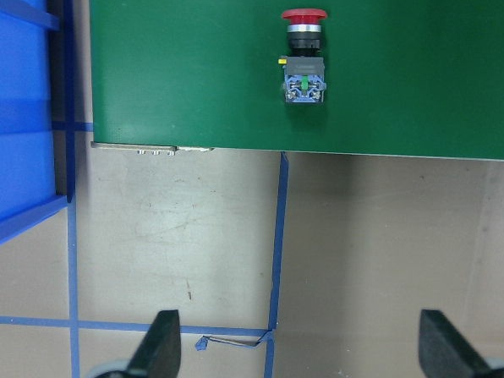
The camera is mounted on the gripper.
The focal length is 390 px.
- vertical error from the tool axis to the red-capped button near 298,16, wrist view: up 17.7 cm
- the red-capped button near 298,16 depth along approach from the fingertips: 20.8 cm
